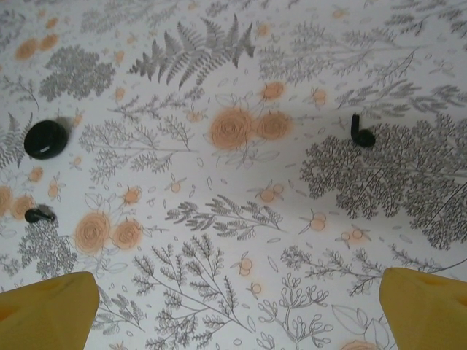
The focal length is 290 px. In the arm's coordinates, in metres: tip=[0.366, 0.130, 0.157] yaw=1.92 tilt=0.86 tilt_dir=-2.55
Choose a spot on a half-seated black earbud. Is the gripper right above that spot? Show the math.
Half-seated black earbud: at (362, 138)
Going straight down, the gripper lands at: (287, 287)
Gap right in the picture ≈ 0.071 m
Gap up in the picture ≈ 0.114 m
Picture right, in the arm's axes = (cos(yaw), sin(yaw)) = (cos(1.92), sin(1.92)) = (-0.342, 0.940)
Picture up, in the arm's axes = (-sin(yaw), cos(yaw)) = (-0.940, -0.342)
Move = gap right · picture right + gap up · picture up = 0.071 · (-0.342, 0.940) + 0.114 · (-0.940, -0.342) = (-0.131, 0.028) m
Target = tip + move = (0.366, 0.130) + (-0.131, 0.028) = (0.235, 0.158) m
Length of the move = √((-0.131)² + 0.028²) = 0.134 m
Lined up (within 0.02 m)? 0.134 ≥ 0.02, so no
